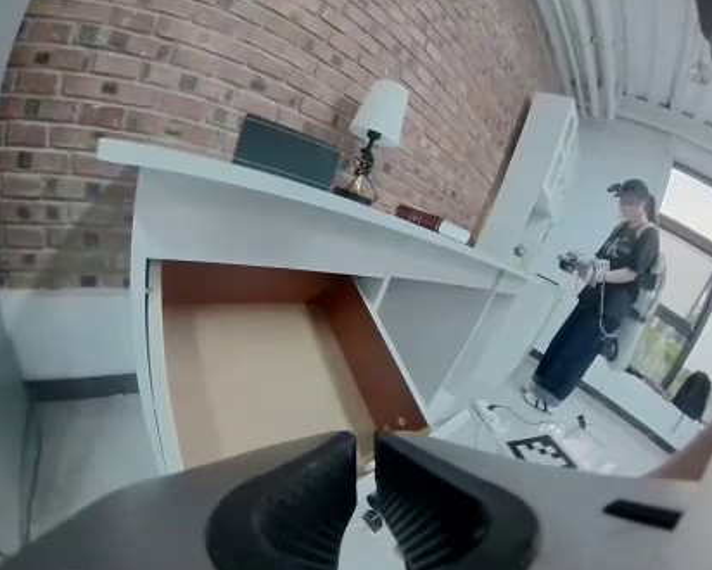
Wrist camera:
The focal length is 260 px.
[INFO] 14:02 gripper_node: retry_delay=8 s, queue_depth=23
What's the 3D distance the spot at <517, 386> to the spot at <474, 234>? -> 1215 millimeters
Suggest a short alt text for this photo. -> A gripper in front of an open, empty drawer in a white desk, with a person standing near a window.
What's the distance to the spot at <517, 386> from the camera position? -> 1741 millimeters
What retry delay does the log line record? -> The log line records a retry delay of 8 s.
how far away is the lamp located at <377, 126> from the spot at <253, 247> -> 630 millimeters
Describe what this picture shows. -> A black-fingered gripper faces a white desk with an open empty drawer, a lamp and books on top, a brick wall behind, and a person in a cap holding a device at the right.
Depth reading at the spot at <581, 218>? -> 2079 millimeters
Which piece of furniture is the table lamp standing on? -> The white desk
